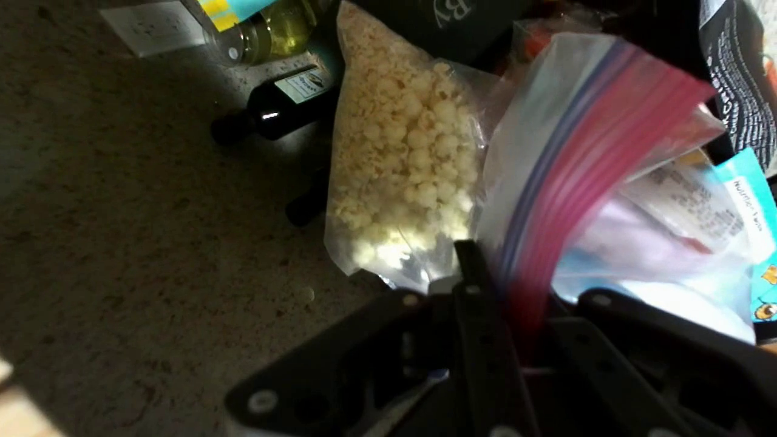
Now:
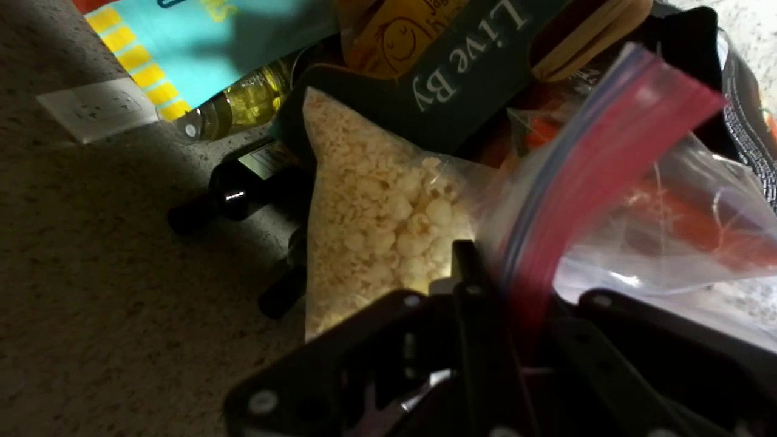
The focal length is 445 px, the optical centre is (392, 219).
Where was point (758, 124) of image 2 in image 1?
[755, 67]
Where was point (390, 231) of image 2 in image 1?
[403, 125]
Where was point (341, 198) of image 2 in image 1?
[363, 94]
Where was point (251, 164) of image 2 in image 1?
[286, 88]
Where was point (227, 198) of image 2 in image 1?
[263, 116]
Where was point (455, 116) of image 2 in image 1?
[468, 33]
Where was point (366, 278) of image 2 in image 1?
[380, 165]
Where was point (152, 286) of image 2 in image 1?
[195, 186]
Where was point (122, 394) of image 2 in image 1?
[169, 269]
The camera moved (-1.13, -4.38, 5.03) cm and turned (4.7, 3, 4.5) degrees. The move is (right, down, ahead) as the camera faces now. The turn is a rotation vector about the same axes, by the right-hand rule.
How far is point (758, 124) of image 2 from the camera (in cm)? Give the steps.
Match in image 1: (755, 67)
Lens distortion: small
Without the rotation = (755, 67) rotated by (-4.7, -3, -4.5) degrees = (699, 87)
Parallax in x = 699 − 758 = -59 px
Pixels from centre = 699 − 392 = 307 px
Depth = (focal length × move right − pixels from centre × move ahead) ÷ parallax = (445 × (-1.13) − 307 × 5.03) ÷ (-59) = (-502.85 − 1544.21) ÷ (-59) = -2047.06 ÷ (-59) = 34.7 cm
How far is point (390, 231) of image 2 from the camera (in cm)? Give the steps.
Match in image 1: (403, 125)
Lens distortion: small
Without the rotation = (403, 125) rotated by (-4.7, -3, -4.5) degrees = (374, 163)
Parallax in y = 163 − 231 = -68 px
Pixels from centre = 163 − 219 = -56 px
Depth = (focal length × move down − pixels from centre × move ahead) ÷ parallax = (445 × (-4.38) − (-56) × 5.03) ÷ (-68) = (-1949.1 − (-281.68)) ÷ (-68) = -1667.42 ÷ (-68) = 24.5 cm
